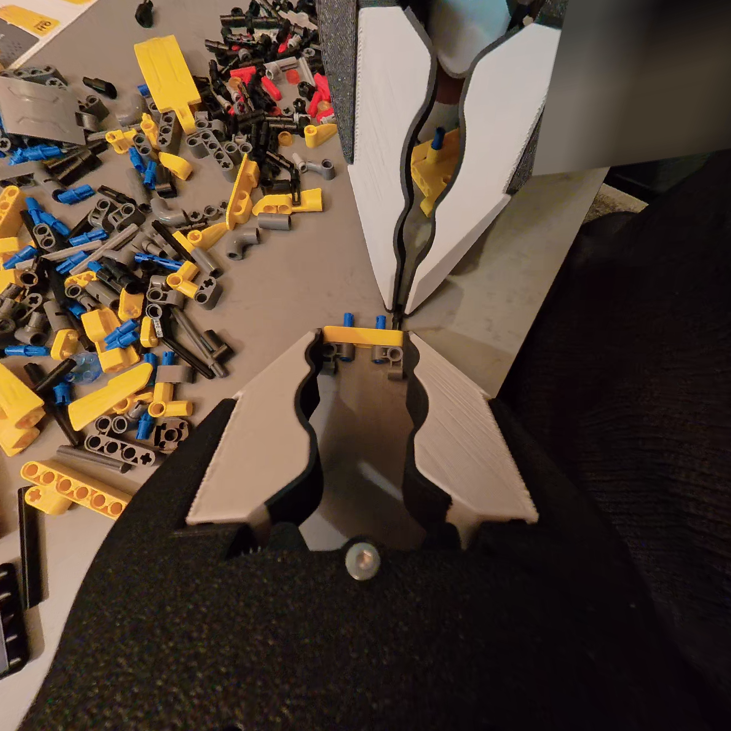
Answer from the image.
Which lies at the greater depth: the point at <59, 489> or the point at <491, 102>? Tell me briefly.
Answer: The point at <59, 489> is further away.
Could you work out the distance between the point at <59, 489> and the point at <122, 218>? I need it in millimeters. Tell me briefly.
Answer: About 132 millimeters apart.
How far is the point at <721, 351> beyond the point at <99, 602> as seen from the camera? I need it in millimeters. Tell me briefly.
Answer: Something like 85 millimeters.
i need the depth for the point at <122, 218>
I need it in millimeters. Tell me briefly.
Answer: About 159 millimeters.
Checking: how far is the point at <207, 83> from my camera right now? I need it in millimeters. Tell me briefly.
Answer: 185 millimeters or so.
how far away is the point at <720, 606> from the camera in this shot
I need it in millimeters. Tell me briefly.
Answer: It's 123 millimeters away.
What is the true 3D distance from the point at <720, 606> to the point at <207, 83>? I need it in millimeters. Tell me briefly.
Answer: Just about 363 millimeters.
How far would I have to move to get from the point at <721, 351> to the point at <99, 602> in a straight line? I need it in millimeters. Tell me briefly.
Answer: That's roughly 222 millimeters.
